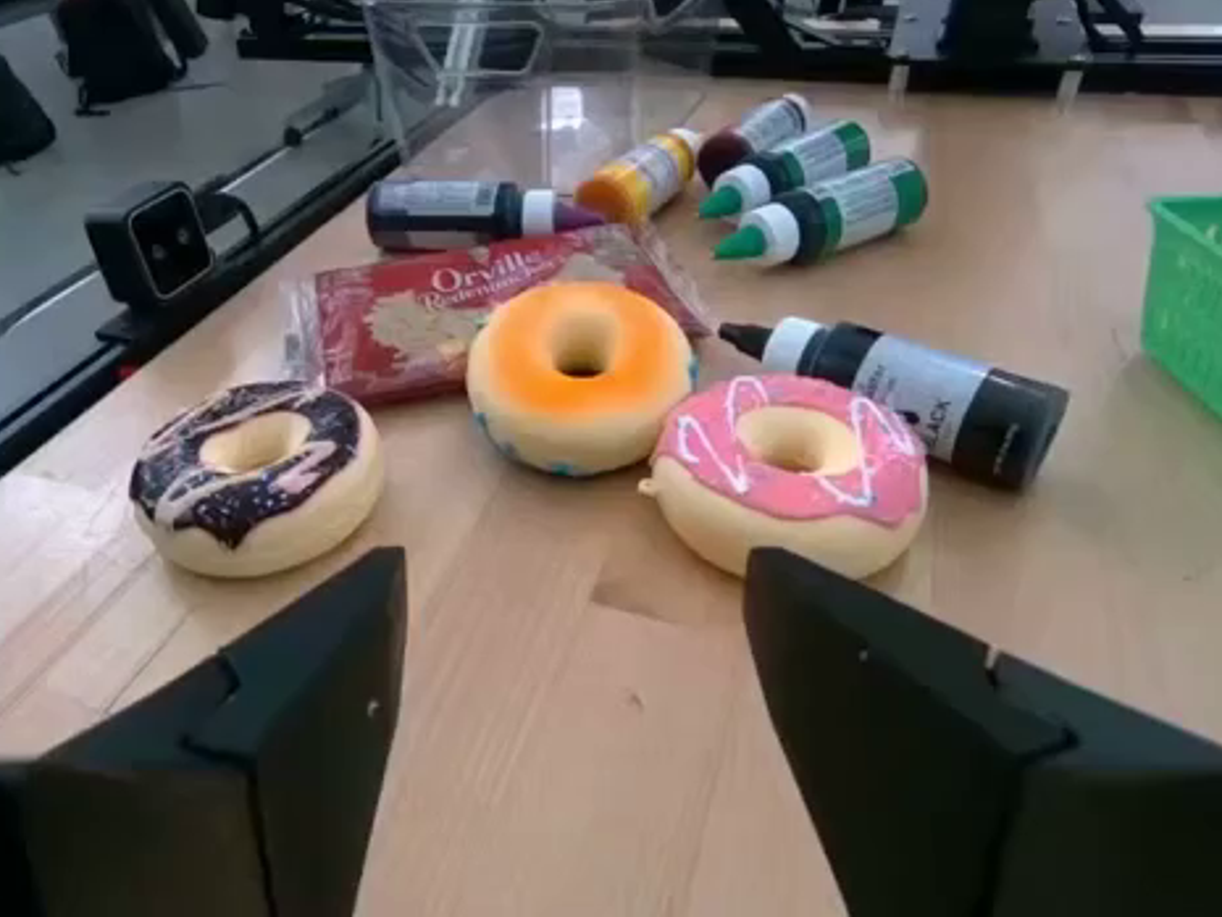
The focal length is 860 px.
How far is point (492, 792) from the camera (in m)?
0.204
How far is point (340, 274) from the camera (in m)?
0.401
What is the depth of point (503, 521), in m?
0.278
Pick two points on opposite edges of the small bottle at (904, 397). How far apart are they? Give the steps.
True size ≈ 12.2 cm
Endpoints: (726, 341), (1049, 443)
Apparent size = √((1049 - 726)² + (443 - 341)²) = 339 px
